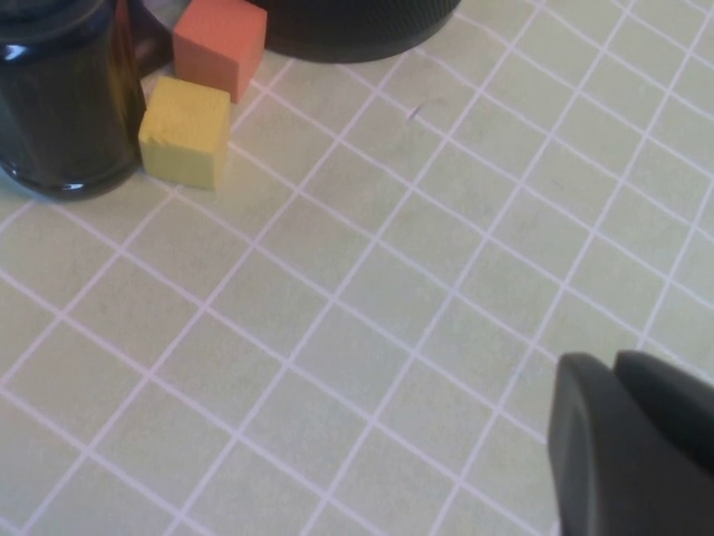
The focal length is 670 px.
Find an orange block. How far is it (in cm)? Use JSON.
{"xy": [220, 44], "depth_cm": 34.1}
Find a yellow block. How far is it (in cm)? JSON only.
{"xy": [184, 131], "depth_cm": 32.0}
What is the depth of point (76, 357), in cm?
30.9
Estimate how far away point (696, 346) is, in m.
0.374
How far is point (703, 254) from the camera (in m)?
0.398
